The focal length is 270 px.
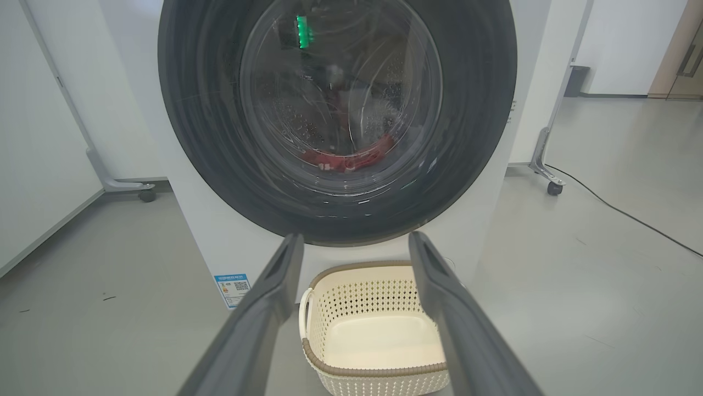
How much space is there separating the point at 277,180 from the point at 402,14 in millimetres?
288

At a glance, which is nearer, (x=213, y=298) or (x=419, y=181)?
(x=419, y=181)

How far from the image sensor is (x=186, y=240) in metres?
0.81

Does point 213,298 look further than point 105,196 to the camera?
No

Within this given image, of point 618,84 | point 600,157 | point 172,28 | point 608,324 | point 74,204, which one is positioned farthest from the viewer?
point 618,84

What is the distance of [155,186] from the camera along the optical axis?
1055mm

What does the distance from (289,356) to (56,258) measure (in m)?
0.80

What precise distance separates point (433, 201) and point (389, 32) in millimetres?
252

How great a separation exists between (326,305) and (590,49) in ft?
11.01

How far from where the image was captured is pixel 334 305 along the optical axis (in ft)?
1.78

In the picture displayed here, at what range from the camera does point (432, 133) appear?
416 millimetres

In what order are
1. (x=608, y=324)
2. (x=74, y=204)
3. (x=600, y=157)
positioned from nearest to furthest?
(x=608, y=324) → (x=74, y=204) → (x=600, y=157)

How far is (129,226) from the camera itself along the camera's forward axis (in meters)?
0.88

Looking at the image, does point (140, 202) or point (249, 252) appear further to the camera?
point (140, 202)

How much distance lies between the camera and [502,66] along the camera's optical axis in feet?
1.10

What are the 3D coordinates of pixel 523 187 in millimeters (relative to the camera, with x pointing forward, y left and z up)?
(1065, -695, 26)

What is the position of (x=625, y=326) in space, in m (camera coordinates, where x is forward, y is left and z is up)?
(0.540, -0.589, -0.283)

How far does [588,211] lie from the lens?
915 millimetres

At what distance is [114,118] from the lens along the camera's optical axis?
85.1 centimetres

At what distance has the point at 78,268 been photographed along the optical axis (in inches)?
28.33

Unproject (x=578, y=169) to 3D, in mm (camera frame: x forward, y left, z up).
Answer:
(1196, -1042, 112)

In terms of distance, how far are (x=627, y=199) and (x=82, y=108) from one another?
6.400 ft

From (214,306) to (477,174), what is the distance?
2.014ft
